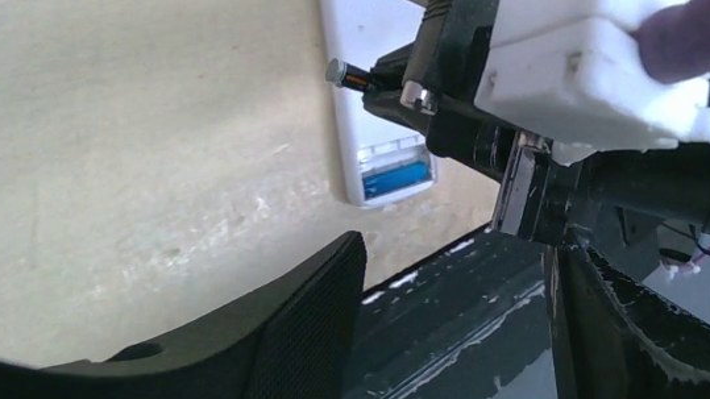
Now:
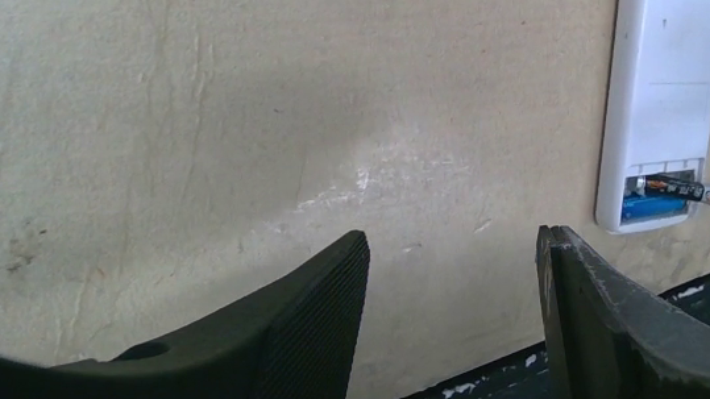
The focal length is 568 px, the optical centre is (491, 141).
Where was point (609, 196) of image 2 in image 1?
[351, 178]
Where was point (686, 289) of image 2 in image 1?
[458, 244]
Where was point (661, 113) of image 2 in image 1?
hidden
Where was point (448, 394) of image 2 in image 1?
hidden
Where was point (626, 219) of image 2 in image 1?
[371, 194]
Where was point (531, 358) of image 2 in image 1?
hidden
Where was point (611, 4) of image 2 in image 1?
[319, 19]
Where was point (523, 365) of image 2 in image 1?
hidden
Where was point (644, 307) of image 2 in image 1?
on the gripper
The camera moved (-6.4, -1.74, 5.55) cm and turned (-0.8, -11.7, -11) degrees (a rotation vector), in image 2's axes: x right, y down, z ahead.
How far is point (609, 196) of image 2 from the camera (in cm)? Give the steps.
Match in image 1: (351, 178)
Lens distortion: small
Corrected for the turn = (351, 178) rotated by (0.8, 11.7, 11) degrees = (466, 153)
Disparity in x = 466 - 609 = -143 px
Pixels from centre = 466 - 491 = -25 px
Depth = (focal length * move right - pixels from centre * move ahead) / disparity = (568 * (-6.4) - (-25) * 5.55) / (-143) = (-3635.2 - (-138.75)) / (-143) = -3496.45 / (-143) = 24.5 cm
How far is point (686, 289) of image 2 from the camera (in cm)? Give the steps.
Match in image 1: (458, 244)
Lens distortion: small
Corrected for the turn = (458, 244) rotated by (0.8, 11.7, 11) degrees = (555, 239)
Disparity in x = 555 - 686 = -131 px
Pixels from centre = 555 - 491 = 64 px
Depth = (focal length * move right - pixels from centre * move ahead) / disparity = (568 * (-6.4) - 64 * 5.55) / (-131) = (-3635.2 - 355.2) / (-131) = -3990.4 / (-131) = 30.5 cm
